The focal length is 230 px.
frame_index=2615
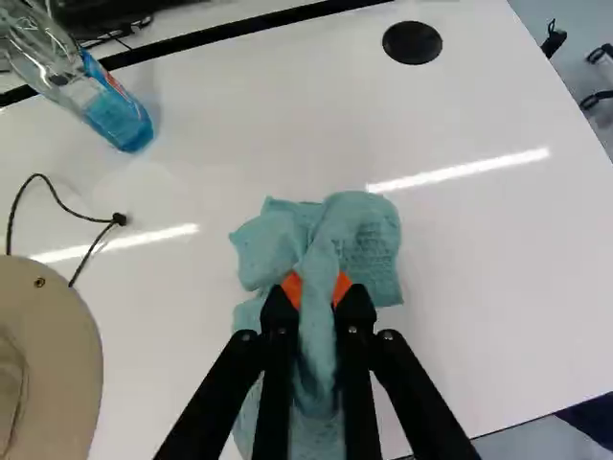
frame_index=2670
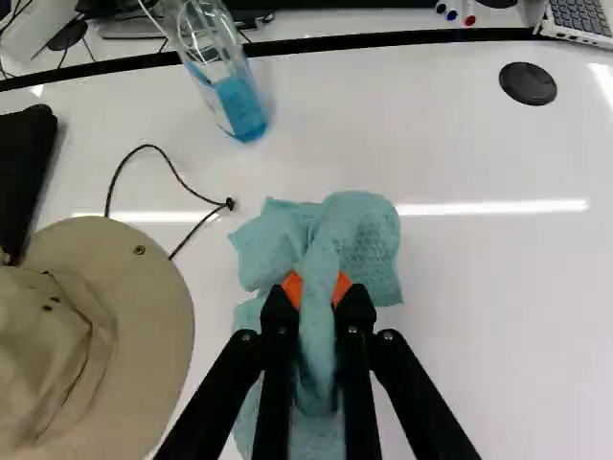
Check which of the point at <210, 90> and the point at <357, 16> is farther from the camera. Seen from the camera, of the point at <210, 90> and the point at <357, 16> the further one is the point at <357, 16>.
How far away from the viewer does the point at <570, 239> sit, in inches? Relative to the camera, the point at <570, 239> sits at a depth of 10.8 inches.
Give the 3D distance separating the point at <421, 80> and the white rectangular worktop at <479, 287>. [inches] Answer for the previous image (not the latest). The actual distance between the point at <421, 80> and the white rectangular worktop at <479, 287> is close to 11.6 inches.
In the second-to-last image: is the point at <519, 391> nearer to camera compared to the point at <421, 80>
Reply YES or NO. YES
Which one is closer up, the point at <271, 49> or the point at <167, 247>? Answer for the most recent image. For the point at <271, 49> versus the point at <167, 247>, closer to the camera is the point at <167, 247>.
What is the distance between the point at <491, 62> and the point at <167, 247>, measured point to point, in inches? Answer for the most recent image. The Euclidean distance from the point at <491, 62> to the point at <167, 247> measures 22.1 inches.
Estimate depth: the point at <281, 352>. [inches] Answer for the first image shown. Along the camera's viewing axis, the point at <281, 352> is 4.3 inches out.
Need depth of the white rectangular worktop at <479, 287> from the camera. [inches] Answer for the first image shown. From the lens, the white rectangular worktop at <479, 287> is about 10.1 inches away.
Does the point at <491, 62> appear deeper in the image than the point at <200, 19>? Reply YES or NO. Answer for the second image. YES
